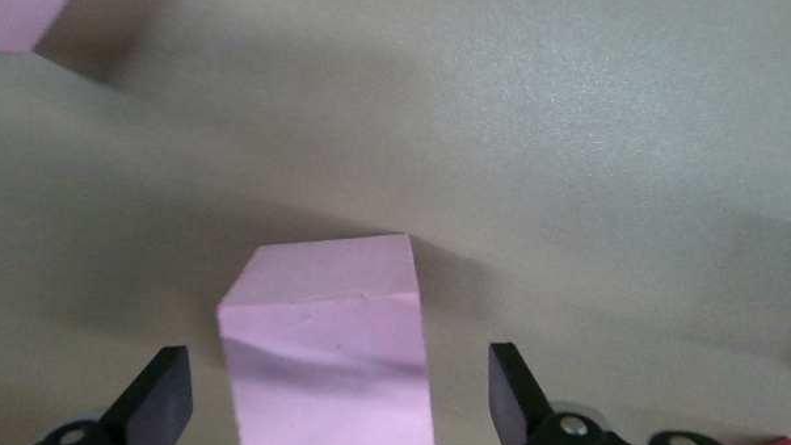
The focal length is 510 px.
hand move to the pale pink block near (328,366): left: 0.1 inches, down: 0.0 inches and back: 0.3 inches
